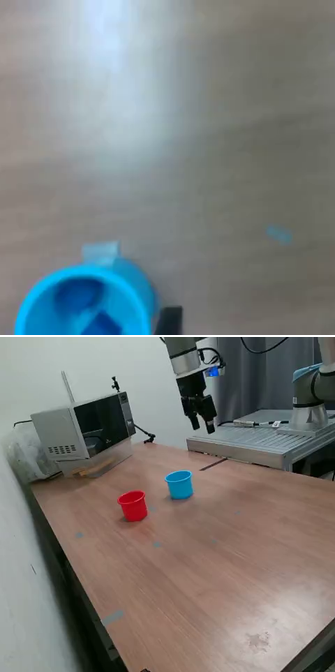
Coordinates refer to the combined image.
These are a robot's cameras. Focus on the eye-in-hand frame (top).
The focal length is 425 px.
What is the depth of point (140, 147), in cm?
37.9
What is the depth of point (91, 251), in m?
0.382
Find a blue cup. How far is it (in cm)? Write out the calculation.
Location: (86, 307)
Edge pixels: (31, 288), (154, 288)
Span in the image = 154 − 31 = 123 px
Physical span ≈ 10.3 cm
Depth = focal length × physical span / span in the image = 425 × 10.3 / 123 = 35.6 cm
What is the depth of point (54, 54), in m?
0.375
